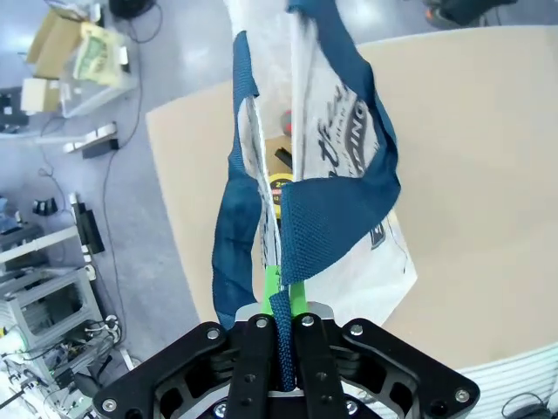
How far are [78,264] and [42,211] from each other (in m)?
0.576

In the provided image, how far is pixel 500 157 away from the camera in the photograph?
0.398 metres

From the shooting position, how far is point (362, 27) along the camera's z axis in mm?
1182

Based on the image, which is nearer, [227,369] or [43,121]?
[227,369]

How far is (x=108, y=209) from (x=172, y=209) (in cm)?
147.0

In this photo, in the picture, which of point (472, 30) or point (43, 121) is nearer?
point (472, 30)

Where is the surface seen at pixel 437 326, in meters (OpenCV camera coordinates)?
(0.278, 0.198, 0.481)

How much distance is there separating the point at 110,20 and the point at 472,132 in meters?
2.040

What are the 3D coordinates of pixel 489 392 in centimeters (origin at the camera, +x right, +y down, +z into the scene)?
(48.7, 41.1, 52.6)

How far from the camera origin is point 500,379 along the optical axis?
1.663 ft

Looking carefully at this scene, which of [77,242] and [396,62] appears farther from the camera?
[77,242]

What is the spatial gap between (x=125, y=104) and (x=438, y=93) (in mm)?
1684

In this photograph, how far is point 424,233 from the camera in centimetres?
45.9

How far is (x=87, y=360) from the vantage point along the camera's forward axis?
1673mm

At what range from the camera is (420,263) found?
1.538 ft

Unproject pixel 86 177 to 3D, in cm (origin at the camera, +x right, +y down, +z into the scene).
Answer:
(-124.8, -23.4, 179.1)

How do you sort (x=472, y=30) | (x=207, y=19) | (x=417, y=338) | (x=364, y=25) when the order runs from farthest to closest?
(x=207, y=19) > (x=364, y=25) > (x=417, y=338) > (x=472, y=30)

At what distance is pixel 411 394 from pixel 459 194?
17.08 inches

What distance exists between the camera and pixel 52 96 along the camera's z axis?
1.568 m

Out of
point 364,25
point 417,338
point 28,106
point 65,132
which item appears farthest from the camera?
point 65,132

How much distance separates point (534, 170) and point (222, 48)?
139.8 centimetres

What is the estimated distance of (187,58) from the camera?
1.428 m

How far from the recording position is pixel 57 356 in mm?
1778
